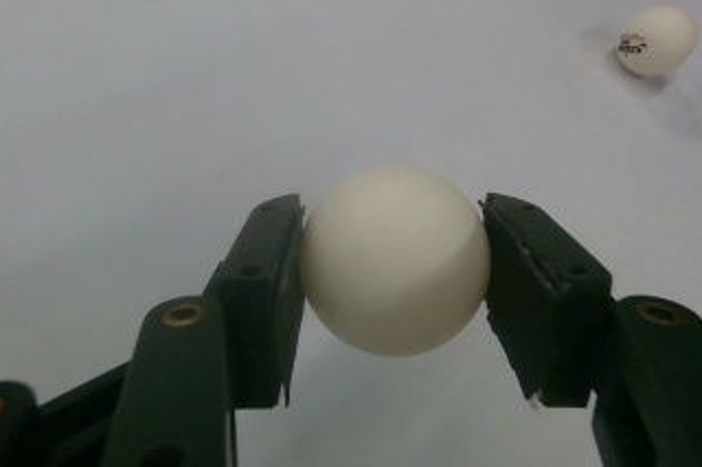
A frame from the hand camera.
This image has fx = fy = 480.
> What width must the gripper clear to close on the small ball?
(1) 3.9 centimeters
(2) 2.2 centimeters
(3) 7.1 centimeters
(1) 3.9 centimeters
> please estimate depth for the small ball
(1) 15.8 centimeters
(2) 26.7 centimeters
(2) 26.7 centimeters
